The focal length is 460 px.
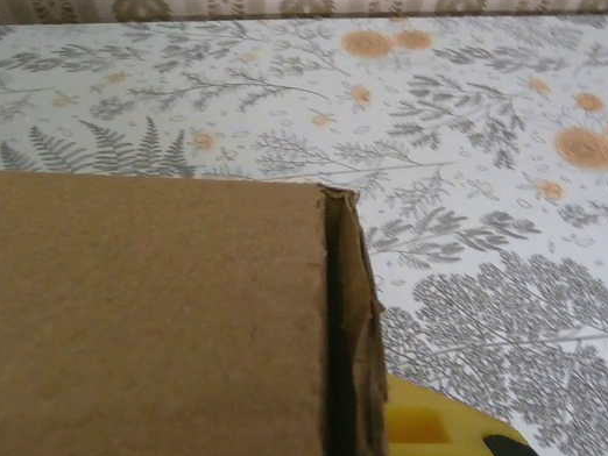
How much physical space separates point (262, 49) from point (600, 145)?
25.6 centimetres

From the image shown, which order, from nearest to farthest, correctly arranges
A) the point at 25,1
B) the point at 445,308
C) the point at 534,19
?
the point at 445,308 < the point at 25,1 < the point at 534,19

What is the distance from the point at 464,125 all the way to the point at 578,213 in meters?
0.093

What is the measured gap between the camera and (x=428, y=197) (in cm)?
26.9

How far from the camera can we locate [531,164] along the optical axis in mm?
288

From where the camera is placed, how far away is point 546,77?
1.134 feet

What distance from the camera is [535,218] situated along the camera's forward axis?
262 mm

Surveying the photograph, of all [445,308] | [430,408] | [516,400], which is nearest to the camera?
[430,408]

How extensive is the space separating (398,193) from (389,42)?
0.539 ft

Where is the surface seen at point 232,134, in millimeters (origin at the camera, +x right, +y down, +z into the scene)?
(-47, -61, 297)

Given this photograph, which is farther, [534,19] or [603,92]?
[534,19]

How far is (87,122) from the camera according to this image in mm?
300

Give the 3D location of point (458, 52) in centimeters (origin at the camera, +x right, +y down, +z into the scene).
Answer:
(12.5, -14.2, 36.1)

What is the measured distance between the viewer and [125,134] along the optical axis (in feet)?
0.966

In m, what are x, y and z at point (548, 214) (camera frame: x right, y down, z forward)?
(0.145, -0.008, 0.264)

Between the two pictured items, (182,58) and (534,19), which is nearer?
(182,58)

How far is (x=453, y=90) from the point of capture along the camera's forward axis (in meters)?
0.332

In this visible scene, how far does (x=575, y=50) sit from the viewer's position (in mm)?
369

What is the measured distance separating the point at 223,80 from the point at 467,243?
20.6 cm

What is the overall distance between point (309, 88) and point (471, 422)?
0.291 m

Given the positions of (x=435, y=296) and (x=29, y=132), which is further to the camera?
(x=29, y=132)

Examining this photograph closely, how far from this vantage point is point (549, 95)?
0.331 metres

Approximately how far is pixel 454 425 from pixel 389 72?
315mm
